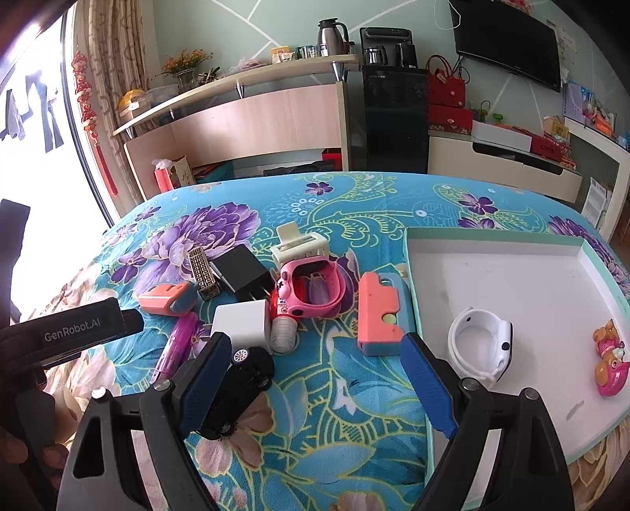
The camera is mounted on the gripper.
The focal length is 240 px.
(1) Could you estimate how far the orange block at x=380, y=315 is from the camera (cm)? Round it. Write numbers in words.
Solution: seventeen centimetres
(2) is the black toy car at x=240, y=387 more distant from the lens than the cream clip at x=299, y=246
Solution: no
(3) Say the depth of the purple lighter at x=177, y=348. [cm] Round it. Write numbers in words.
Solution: seventeen centimetres
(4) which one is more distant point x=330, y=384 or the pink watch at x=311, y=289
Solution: the pink watch at x=311, y=289
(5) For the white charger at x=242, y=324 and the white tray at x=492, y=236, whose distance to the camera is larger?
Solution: the white tray
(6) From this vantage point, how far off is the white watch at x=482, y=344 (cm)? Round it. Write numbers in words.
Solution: fifteen centimetres
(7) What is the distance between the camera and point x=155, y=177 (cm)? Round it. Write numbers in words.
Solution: one hundred twenty centimetres
